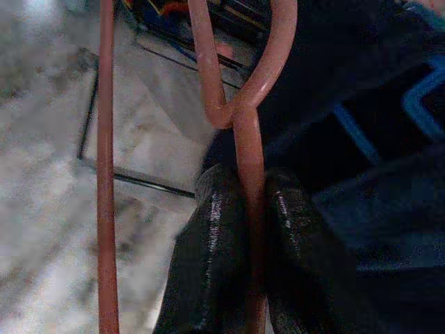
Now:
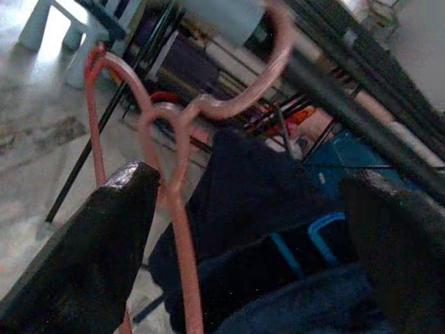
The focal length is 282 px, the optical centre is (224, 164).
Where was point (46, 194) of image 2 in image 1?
[73, 131]
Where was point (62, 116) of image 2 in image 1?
[72, 47]
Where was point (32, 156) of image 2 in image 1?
[49, 95]
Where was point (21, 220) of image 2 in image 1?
[55, 160]
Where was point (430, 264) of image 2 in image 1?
on the gripper
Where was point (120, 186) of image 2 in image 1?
on the gripper
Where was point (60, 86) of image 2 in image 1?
[62, 13]
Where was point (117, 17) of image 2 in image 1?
out of view
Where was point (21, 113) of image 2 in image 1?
[27, 49]
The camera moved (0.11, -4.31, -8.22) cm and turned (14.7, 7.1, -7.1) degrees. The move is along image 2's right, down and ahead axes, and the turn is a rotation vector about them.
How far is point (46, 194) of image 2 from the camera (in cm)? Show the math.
In image 1: (73, 131)
Lens distortion: small
With the camera's turn undone = (73, 131) rotated by (-14.7, -7.1, 7.1) degrees = (27, 182)
Shift in x = 27 - 46 = -19 px
Pixels from centre = 27 - 224 = -197 px
Depth = (focal length · move right - pixels from centre · move ahead) / shift = (282 · 0.11 - (-197) · (-8.22)) / (-19) = (31.02 - 1619.34) / (-19) = -1588.32 / (-19) = 83.6 cm
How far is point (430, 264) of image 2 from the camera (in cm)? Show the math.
In image 1: it moves with the camera, so can't triangulate
Depth by eye ≈ 6.1 cm
